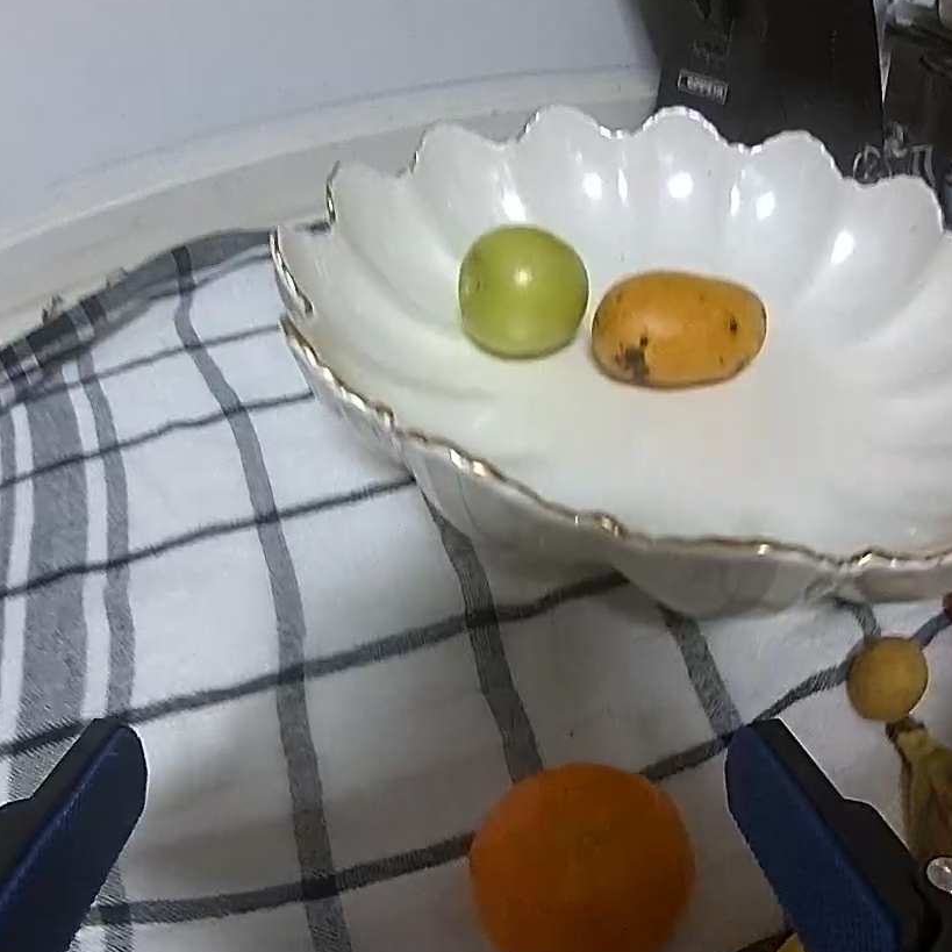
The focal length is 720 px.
- Is more or less of the black knife block at (795,65) found on the photo's left half than on its right half?
- Less
- A point one quarter of the way from the black knife block at (795,65) toward the green fruit at (517,280) lies on which side of the black knife block at (795,65), left or right?
- Left
